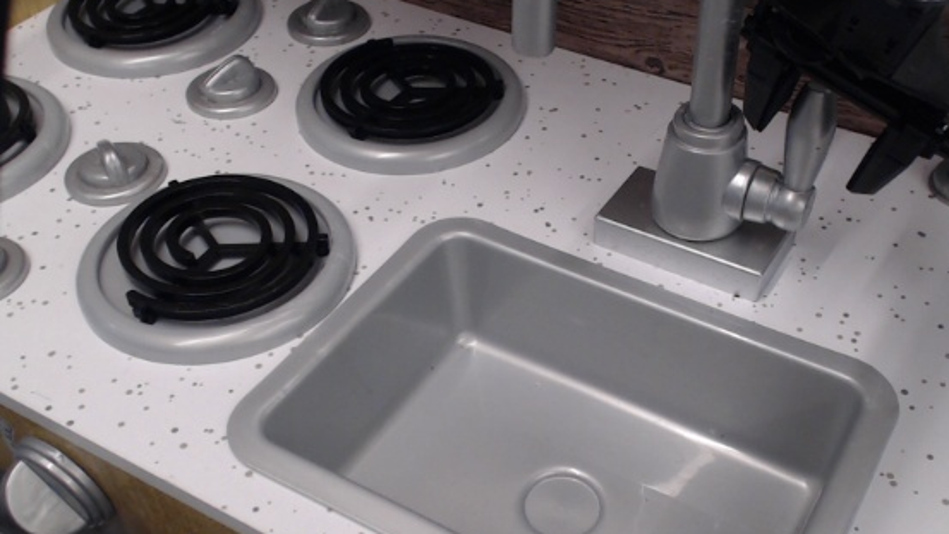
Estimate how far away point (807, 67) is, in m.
0.432
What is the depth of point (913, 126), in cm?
41.2
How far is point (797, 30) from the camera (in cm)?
43.2
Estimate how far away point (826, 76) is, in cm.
42.9
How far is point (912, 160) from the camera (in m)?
0.423
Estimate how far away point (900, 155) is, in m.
0.424
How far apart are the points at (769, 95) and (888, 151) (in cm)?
5.8
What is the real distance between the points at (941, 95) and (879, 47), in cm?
3.1
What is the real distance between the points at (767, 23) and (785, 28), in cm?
0.8
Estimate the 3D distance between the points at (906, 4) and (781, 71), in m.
0.081
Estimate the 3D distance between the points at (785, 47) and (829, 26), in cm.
2.2
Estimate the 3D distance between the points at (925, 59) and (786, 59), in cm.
5.4
